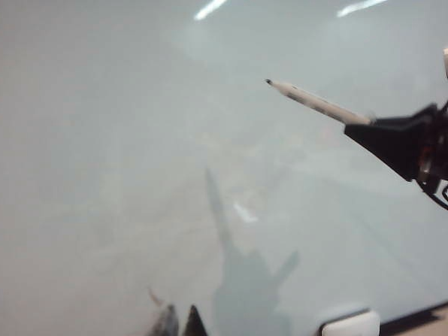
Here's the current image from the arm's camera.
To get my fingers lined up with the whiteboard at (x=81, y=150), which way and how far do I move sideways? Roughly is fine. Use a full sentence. The sideways correction needed to align the end effector with the whiteboard at (x=81, y=150) is 18 cm left.
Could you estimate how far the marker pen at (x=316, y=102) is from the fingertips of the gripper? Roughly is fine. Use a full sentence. The marker pen at (x=316, y=102) is located 33 cm from the end effector's fingertips.
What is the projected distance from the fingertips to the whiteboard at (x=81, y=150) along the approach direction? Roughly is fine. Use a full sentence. The forward distance from the fingertips along the approach axis to the whiteboard at (x=81, y=150) is 36 cm.
